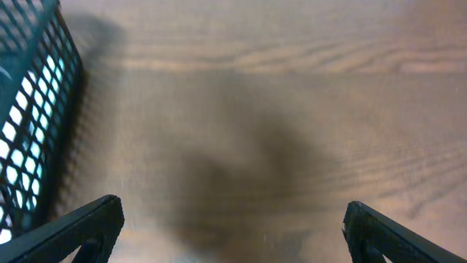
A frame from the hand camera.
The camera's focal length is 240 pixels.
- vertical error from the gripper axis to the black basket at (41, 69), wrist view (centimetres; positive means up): +3.8
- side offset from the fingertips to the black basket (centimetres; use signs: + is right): -15.0
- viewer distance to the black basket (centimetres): 18.4
